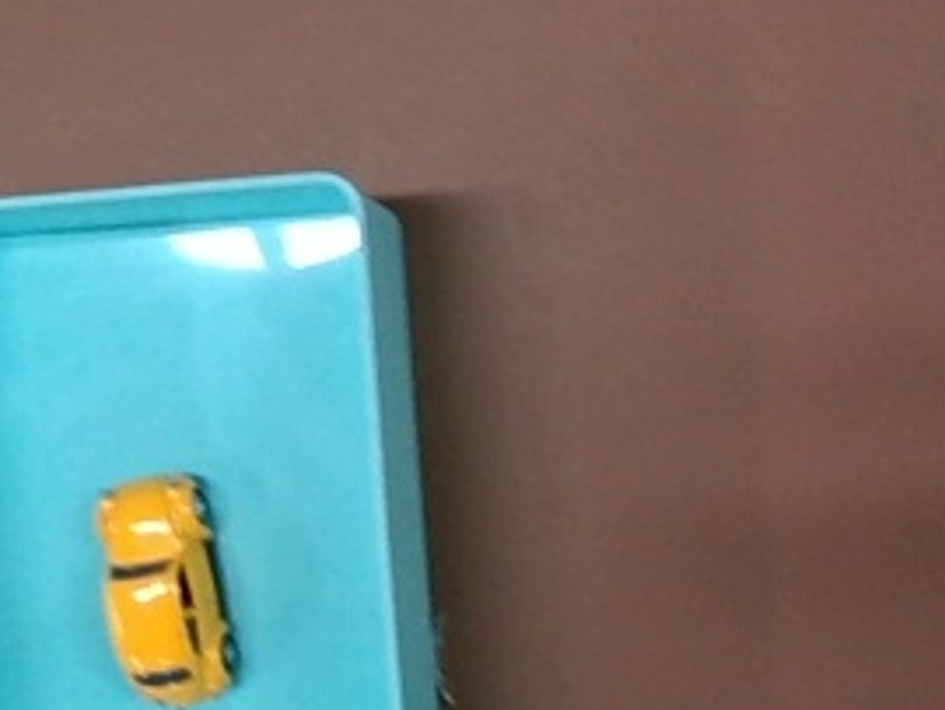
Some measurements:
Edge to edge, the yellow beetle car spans 5 centimeters.
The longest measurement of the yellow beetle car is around 10 centimeters.
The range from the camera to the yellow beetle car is 60 centimeters.
